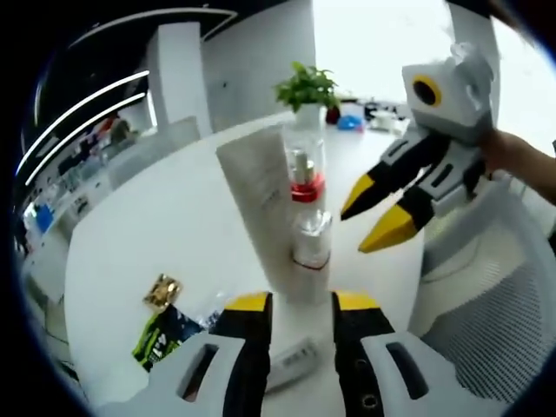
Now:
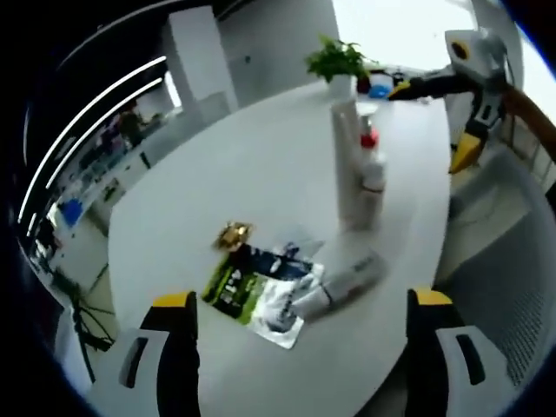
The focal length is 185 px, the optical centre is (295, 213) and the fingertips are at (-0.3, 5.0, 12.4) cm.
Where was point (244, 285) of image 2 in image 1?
[169, 352]
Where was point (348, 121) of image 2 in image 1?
[264, 170]
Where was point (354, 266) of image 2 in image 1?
[284, 360]
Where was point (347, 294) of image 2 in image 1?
[271, 389]
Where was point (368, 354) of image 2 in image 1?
out of view
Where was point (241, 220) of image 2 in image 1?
[173, 275]
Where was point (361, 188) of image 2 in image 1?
[293, 261]
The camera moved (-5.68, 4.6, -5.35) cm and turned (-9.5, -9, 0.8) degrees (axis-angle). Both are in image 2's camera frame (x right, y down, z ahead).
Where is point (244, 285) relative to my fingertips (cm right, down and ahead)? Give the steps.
Match in image 1: (169, 352)
Lens distortion: too large to triangulate
Estimated depth ~ 23.8 cm
Right of the camera ~ -7.2 cm
Down from the camera ~ 10.0 cm
From the fingertips = (right, down, depth) - fingertips = (-7.2, 10.0, 23.8) - (-0.3, 5.0, 12.4) = (-6.9, 5.0, 11.4) cm
If I closed now, would that point be between the fingertips? no
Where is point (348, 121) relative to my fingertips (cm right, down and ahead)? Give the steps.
Match in image 1: (264, 170)
Lens distortion: too large to triangulate
Estimated depth ~ 15.7 cm
Right of the camera ~ 5.1 cm
Down from the camera ~ -8.9 cm
From the fingertips = (right, down, depth) - fingertips = (5.1, -8.9, 15.7) - (-0.3, 5.0, 12.4) = (5.4, -13.9, 3.3) cm
If I closed now, would that point be between the fingertips? no
